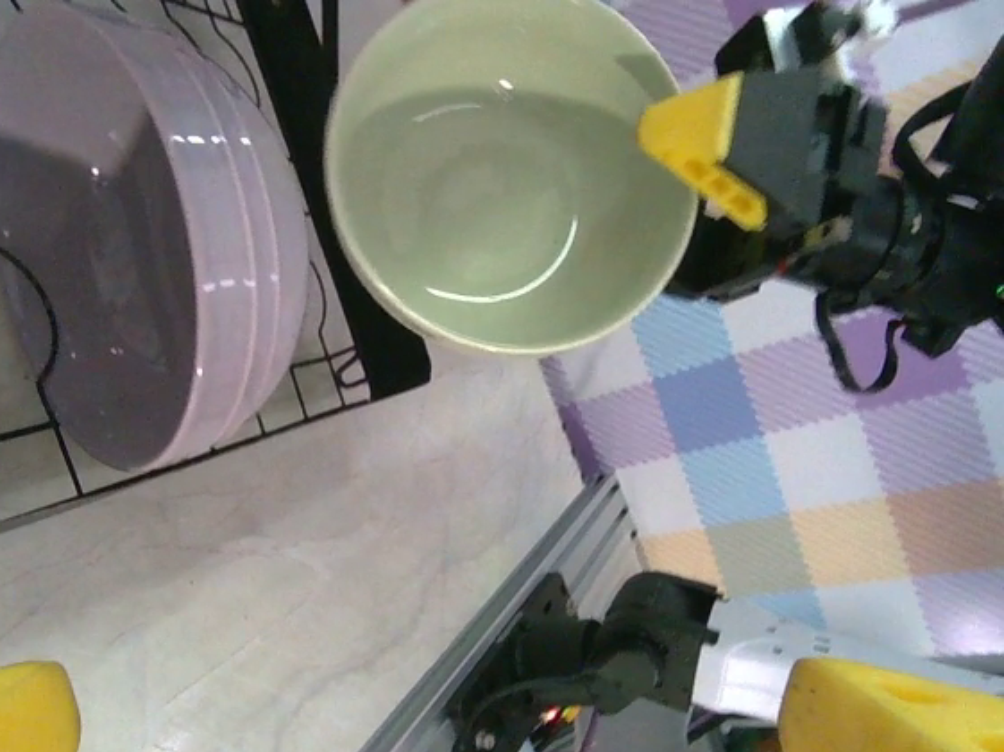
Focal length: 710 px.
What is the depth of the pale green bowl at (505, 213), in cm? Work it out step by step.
Physical span: about 14.3 cm
Opposite edges: (326, 177), (672, 177)
Span in the image = 672 - 326 = 346 px
Depth = focal length * physical span / span in the image = 710 * 14.3 / 346 = 29.3 cm
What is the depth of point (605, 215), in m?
0.31
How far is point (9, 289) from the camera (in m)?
0.30
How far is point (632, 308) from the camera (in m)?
0.28
